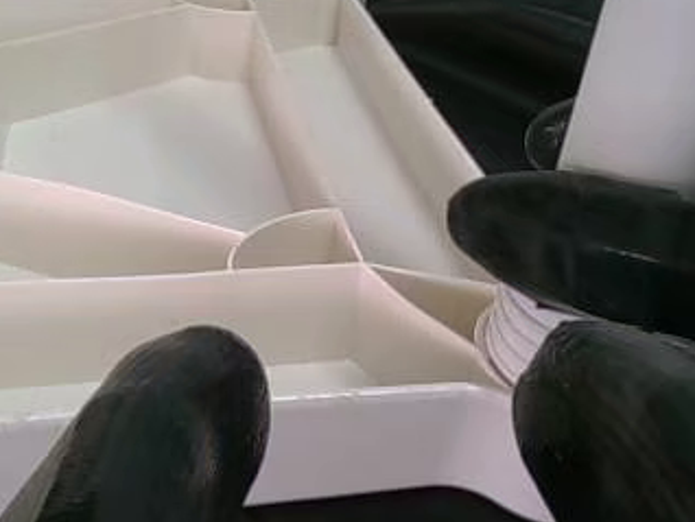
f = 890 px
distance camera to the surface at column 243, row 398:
90 millimeters
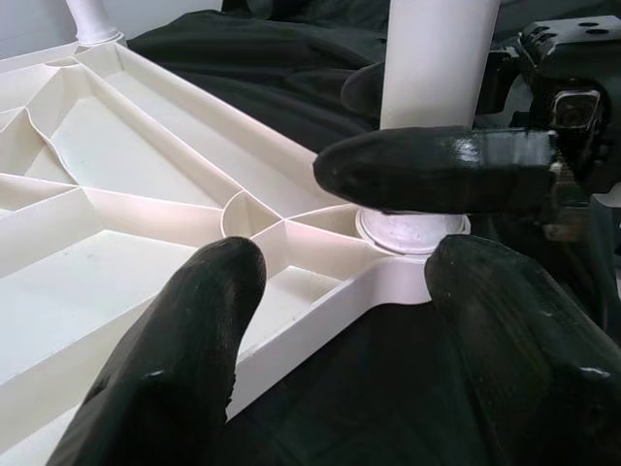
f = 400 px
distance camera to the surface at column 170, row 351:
58 millimeters
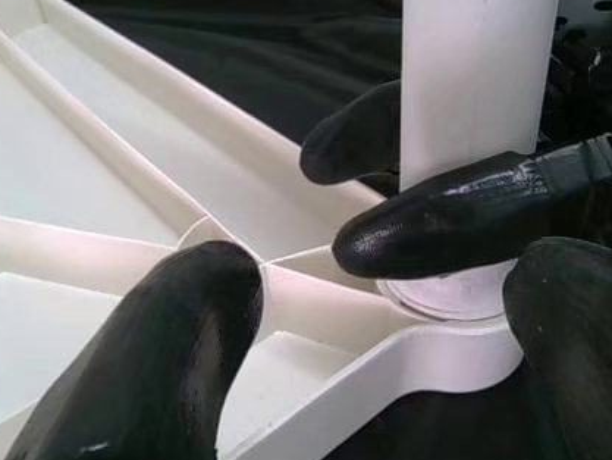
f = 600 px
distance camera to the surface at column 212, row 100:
246 millimeters
